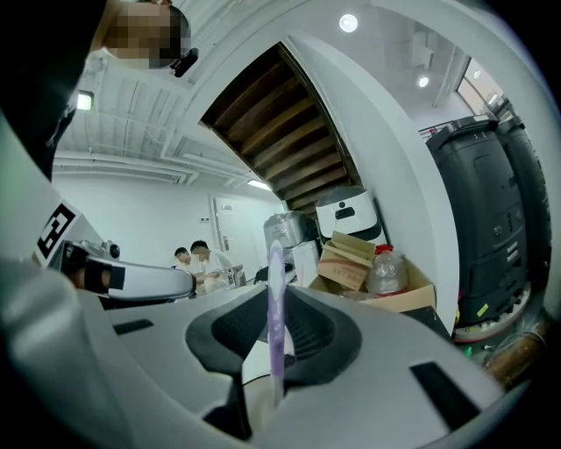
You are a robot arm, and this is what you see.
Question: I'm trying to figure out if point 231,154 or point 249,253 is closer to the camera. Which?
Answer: Point 231,154

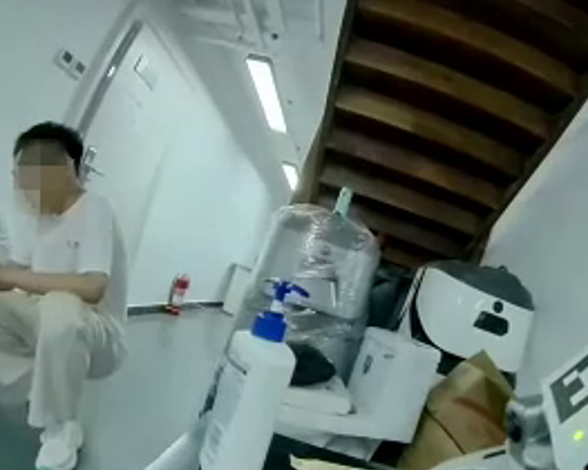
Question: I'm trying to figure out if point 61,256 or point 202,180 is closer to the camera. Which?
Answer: Point 61,256

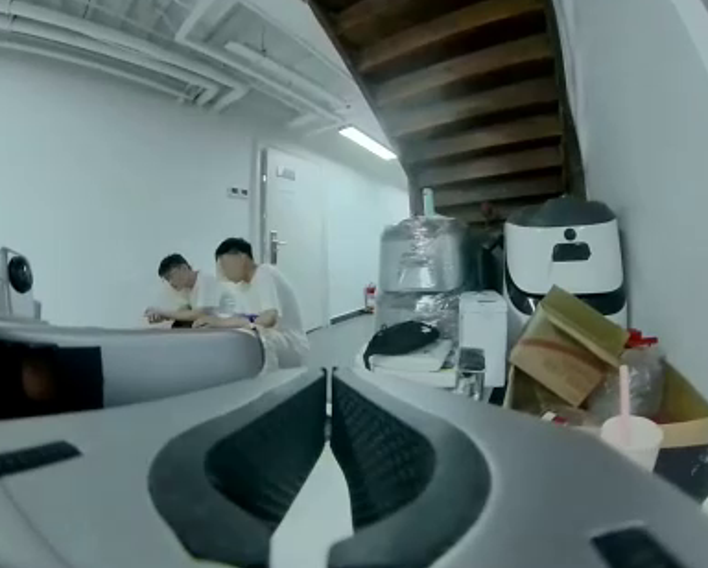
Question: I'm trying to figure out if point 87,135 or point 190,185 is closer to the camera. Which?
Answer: Point 87,135

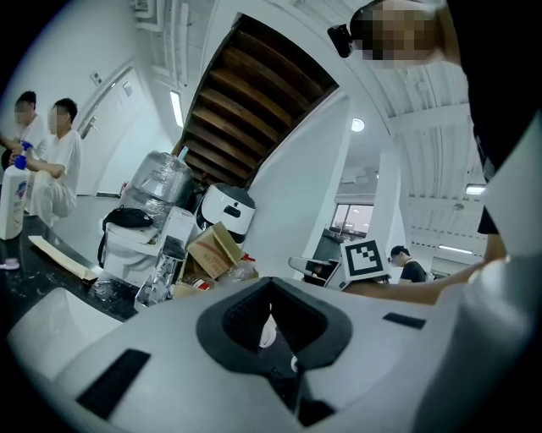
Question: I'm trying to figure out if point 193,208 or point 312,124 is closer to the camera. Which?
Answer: Point 312,124

